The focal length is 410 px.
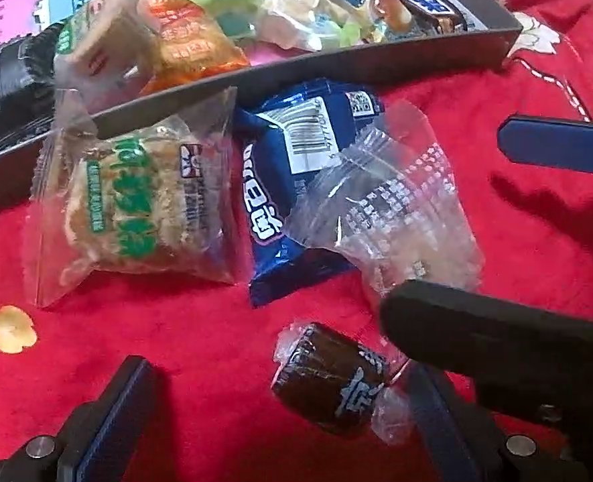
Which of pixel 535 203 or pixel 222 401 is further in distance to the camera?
pixel 535 203

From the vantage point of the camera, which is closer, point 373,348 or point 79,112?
point 79,112

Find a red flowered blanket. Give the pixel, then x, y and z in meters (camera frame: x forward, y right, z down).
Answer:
[193,465], at (0.106, -0.030, 0.066)

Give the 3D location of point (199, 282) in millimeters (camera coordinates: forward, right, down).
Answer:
(133, -32, 14)

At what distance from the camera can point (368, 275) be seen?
112 mm

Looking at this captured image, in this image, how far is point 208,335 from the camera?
12.6 centimetres

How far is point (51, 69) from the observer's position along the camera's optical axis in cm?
13.6

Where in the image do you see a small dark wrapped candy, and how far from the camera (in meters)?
(327, 384), 0.115 meters

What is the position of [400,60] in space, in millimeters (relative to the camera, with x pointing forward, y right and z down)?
(164, 45, -78)

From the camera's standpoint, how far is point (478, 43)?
17.8 centimetres

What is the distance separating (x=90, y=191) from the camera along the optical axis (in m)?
0.104

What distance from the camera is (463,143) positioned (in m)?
0.176

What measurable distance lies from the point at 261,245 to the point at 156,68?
77 millimetres

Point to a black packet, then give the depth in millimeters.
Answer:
(11, 90), 126 millimeters

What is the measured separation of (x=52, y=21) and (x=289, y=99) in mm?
160

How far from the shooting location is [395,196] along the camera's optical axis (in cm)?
10.9

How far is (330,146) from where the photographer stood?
13.6 centimetres

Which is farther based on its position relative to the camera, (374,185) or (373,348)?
(373,348)

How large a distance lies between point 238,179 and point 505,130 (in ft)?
0.336

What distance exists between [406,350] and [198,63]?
12.5cm

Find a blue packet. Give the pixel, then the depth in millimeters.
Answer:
(293,183), 127 millimeters

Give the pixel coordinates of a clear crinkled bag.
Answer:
[394, 210]
